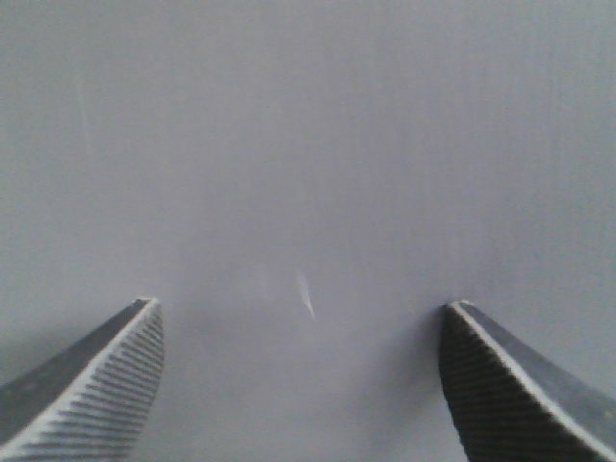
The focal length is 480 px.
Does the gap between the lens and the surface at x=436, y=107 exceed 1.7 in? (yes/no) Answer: yes
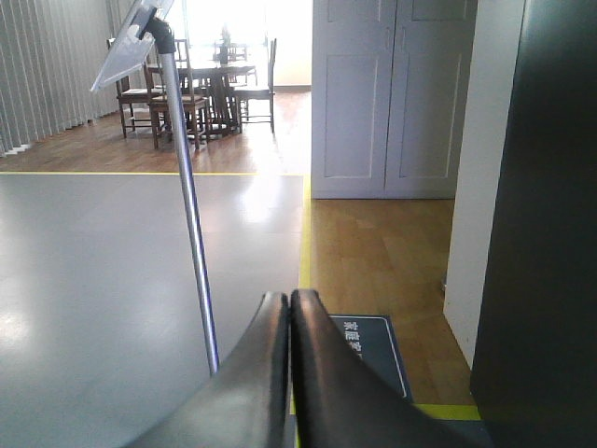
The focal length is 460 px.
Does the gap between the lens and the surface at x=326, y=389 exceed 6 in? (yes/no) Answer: no
